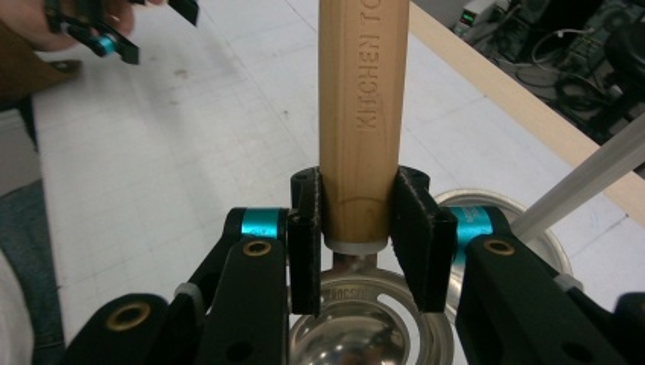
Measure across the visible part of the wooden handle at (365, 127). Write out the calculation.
Actual size ~ 2.3 cm
Edge pixels: (320, 127), (400, 127)
Apparent size = 400 - 320 = 80 px
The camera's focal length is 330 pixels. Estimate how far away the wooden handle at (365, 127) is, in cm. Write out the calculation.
Depth = focal length * actual size / apparent size = 330 * 2.3 / 80 = 9.5 cm
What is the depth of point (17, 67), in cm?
35.8
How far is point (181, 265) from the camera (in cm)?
29.0
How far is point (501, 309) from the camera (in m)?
0.054
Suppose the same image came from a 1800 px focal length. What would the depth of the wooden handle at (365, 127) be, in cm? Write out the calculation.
Depth = focal length * actual size / apparent size = 1800 * 2.3 / 80 = 51.8 cm
